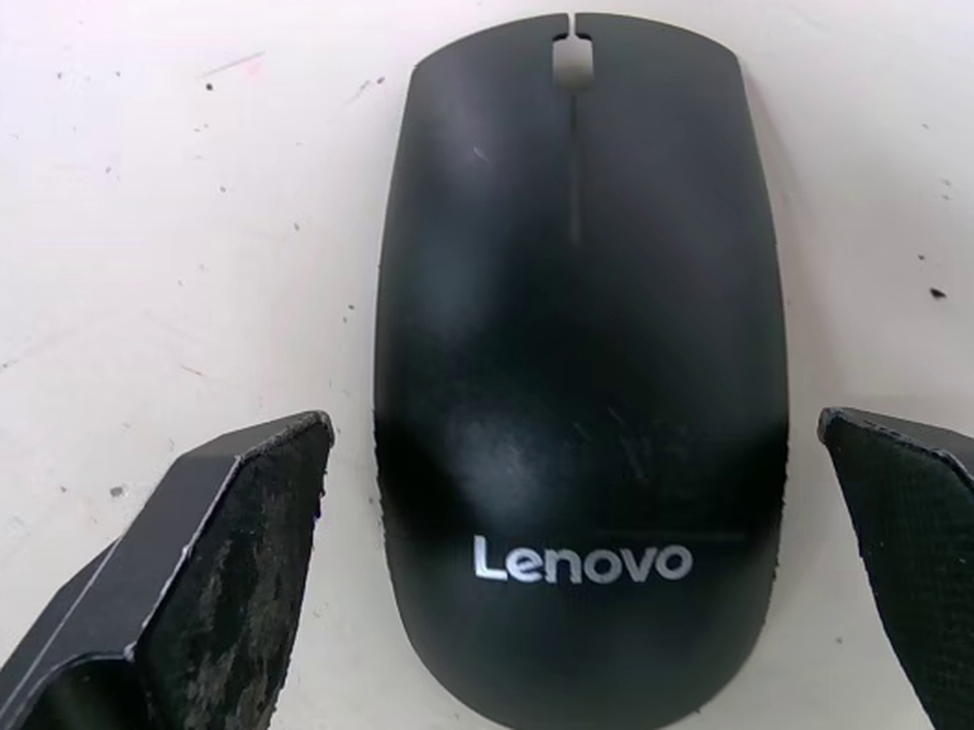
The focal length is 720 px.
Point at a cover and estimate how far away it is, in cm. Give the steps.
Pixel: (580, 356)
Endpoints: (374, 377), (787, 377)
Apparent size = 787 − 374 = 413 px
Physical size ≈ 5.9 cm
Depth = focal length × physical size / apparent size = 720 × 5.9 / 413 = 10.3 cm
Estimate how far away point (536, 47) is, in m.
0.114
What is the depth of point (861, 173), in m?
0.121
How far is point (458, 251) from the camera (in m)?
0.101
